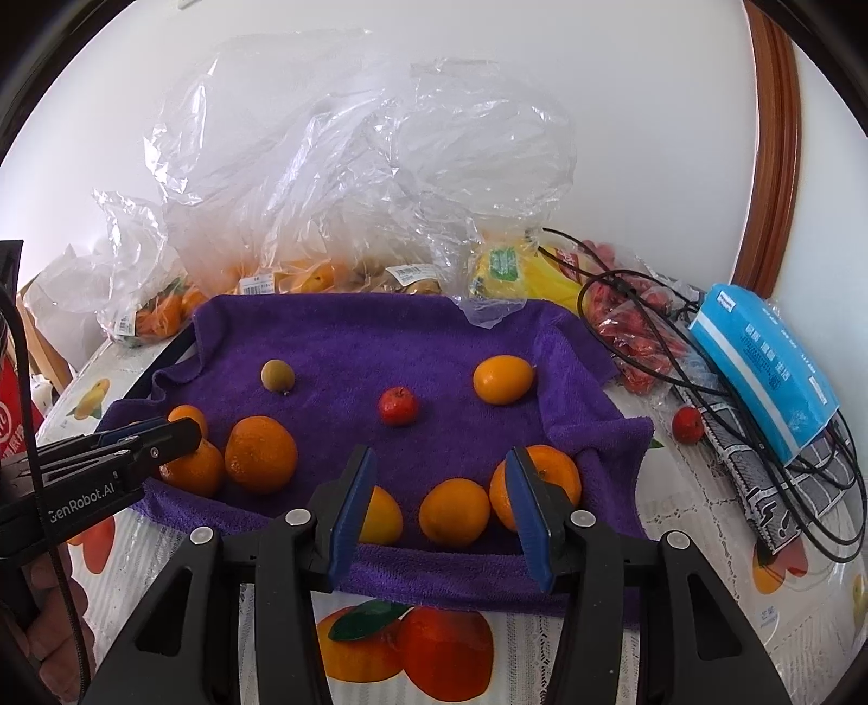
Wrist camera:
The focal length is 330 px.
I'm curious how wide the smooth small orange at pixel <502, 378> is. 39 millimetres.
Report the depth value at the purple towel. 271 millimetres.
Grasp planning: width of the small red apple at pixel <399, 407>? 24 millimetres.
